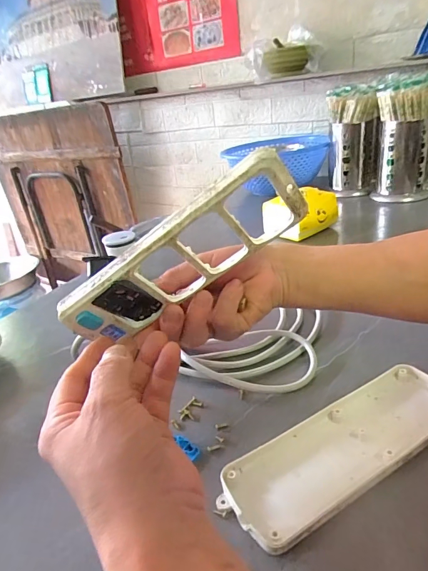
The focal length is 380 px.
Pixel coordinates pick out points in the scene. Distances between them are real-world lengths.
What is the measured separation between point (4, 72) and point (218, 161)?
1.05 meters

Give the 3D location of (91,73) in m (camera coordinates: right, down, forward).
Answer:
(-0.468, -0.807, 1.449)

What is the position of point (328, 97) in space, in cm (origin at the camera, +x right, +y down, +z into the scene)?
(25.6, -42.2, 85.9)

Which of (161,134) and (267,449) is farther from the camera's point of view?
(161,134)

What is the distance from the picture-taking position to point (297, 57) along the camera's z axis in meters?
1.01

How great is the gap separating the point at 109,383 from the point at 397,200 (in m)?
0.80

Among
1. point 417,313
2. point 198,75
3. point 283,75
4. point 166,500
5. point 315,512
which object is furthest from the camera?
point 198,75

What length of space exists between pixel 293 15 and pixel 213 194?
1116 mm

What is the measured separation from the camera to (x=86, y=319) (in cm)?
30.0

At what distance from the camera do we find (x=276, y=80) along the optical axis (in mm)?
1043

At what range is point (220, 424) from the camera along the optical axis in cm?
33.4

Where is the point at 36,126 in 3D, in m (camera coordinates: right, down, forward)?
(-0.646, -0.581, 1.388)

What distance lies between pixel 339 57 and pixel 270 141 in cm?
27.9

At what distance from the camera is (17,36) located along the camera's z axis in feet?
4.68

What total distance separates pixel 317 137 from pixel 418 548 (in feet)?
3.35

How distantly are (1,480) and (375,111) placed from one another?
0.93 meters

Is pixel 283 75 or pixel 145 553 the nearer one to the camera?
pixel 145 553

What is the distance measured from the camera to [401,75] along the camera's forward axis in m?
0.90

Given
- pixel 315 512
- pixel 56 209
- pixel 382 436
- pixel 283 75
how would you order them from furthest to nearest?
pixel 56 209 > pixel 283 75 > pixel 382 436 > pixel 315 512

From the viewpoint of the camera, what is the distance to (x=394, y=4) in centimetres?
98.6

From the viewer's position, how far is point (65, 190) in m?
1.47

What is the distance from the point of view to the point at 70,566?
0.816 ft
